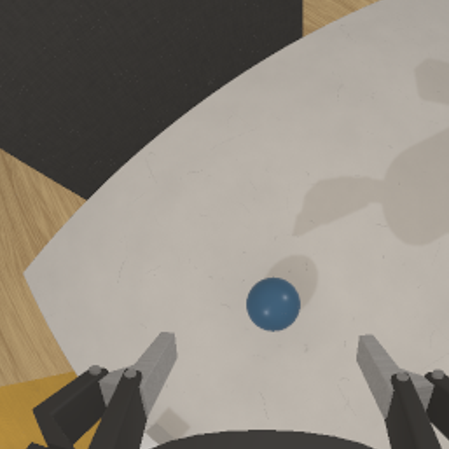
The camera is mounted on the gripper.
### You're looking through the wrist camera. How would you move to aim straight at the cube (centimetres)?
Left by 9.2cm, then down by 11.9cm

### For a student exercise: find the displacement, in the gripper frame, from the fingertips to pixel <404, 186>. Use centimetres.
Right by 12.1cm, then up by 7.6cm, then forward by 14.0cm

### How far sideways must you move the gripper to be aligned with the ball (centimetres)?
Right by 0.4cm

